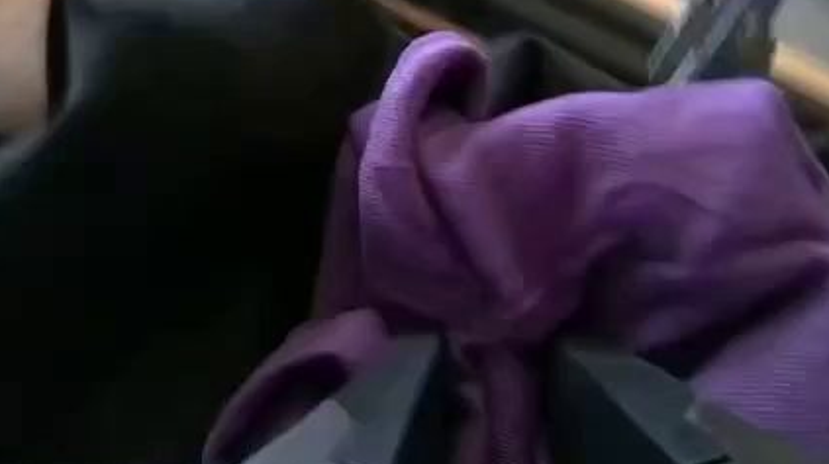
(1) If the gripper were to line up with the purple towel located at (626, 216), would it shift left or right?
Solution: Right, I think.
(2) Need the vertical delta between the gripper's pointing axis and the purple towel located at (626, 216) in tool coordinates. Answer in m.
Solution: Moving 0.025 m up aligns it.
